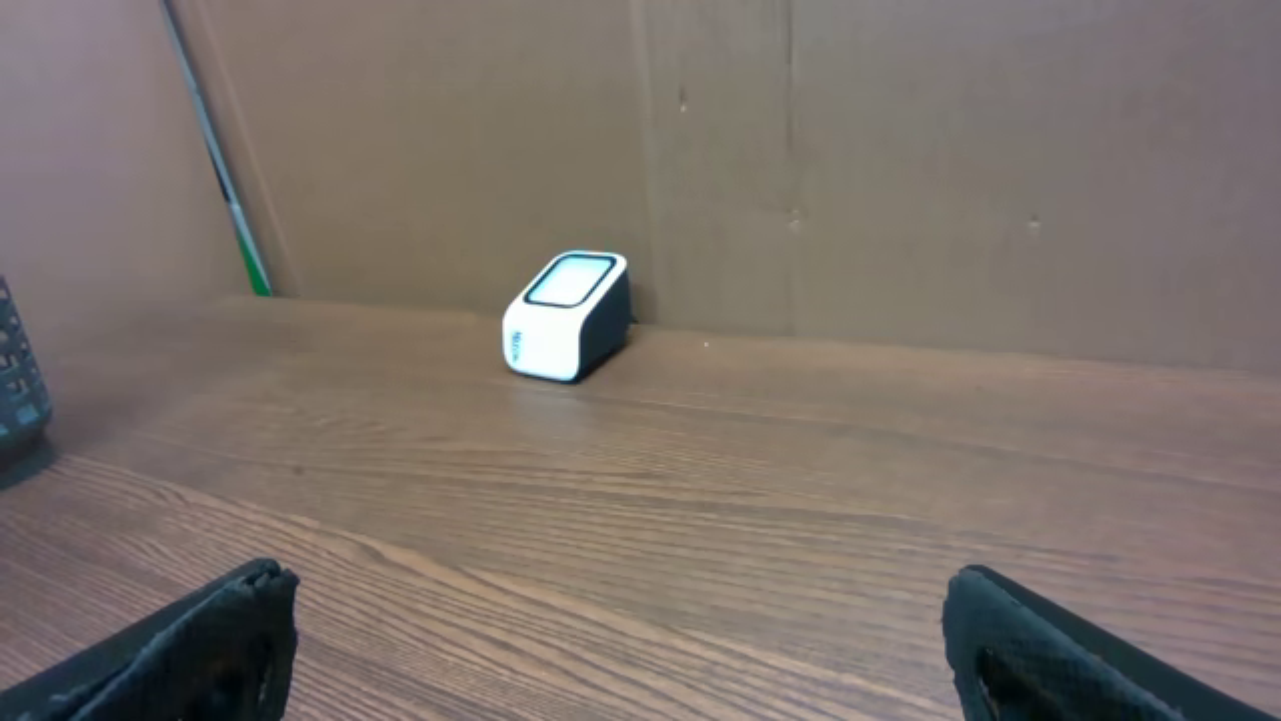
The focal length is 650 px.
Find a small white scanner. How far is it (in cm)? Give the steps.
Location: (567, 317)
Opposite edges: (503, 317), (633, 317)
Apparent size = 633 - 503 = 130 px
Real size ≈ 12.8 cm
Depth = focal length · real size / apparent size = 650 · 12.8 / 130 = 64.0 cm
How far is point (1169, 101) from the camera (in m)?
0.454
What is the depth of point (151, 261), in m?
0.958
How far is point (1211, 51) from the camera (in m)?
0.435
